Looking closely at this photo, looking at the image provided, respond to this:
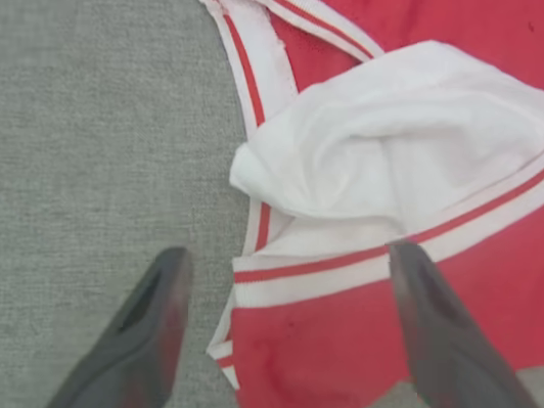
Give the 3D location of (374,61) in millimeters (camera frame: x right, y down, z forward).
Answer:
(40, -56, 194)

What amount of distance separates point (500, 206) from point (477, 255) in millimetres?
22

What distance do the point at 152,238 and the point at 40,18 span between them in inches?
4.01

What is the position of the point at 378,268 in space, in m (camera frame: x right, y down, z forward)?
(0.038, 0.023, 0.177)

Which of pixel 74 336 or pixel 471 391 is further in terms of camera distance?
pixel 74 336

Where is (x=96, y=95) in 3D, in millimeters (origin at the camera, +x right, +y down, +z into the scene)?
(-67, -42, 201)

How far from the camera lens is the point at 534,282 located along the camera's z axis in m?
0.185

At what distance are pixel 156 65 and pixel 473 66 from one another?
0.126m

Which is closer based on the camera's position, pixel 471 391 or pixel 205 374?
pixel 471 391

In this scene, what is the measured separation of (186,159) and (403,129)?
0.083 meters

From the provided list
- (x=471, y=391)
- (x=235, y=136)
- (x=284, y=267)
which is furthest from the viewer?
(x=235, y=136)

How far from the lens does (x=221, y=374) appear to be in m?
0.176

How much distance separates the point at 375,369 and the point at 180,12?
16.3 centimetres

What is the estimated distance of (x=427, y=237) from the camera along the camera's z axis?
0.607 ft

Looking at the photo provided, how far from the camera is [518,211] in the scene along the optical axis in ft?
0.617

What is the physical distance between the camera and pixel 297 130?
182mm

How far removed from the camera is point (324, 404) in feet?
0.542

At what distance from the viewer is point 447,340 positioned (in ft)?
0.254

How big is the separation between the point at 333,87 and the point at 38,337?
13.6 centimetres

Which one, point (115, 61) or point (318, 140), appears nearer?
point (318, 140)

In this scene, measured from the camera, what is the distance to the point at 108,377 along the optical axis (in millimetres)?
76

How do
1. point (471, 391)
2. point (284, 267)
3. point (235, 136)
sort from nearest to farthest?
point (471, 391)
point (284, 267)
point (235, 136)

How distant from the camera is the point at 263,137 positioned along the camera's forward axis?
180 millimetres
